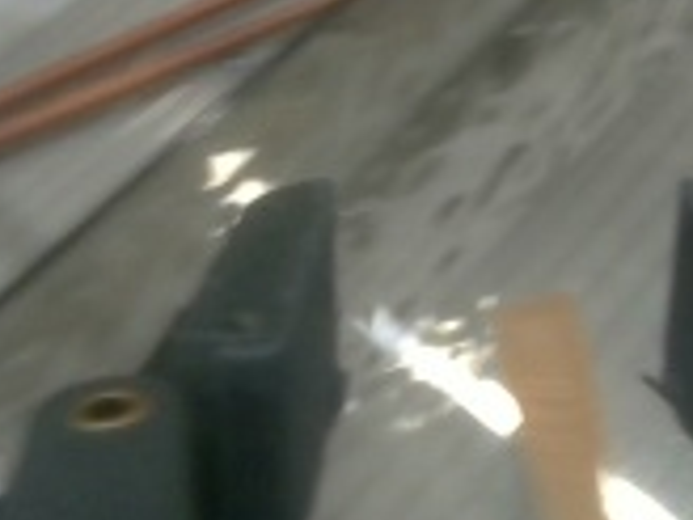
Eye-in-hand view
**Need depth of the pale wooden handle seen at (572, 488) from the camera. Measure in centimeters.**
About 21.4 cm.

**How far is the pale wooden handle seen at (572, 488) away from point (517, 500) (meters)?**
About 0.013 m.

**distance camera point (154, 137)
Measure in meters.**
About 0.293 m.

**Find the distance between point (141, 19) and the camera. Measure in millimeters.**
About 321 mm.

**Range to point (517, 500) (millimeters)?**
About 215 mm.

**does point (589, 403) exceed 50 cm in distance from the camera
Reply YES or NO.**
NO.

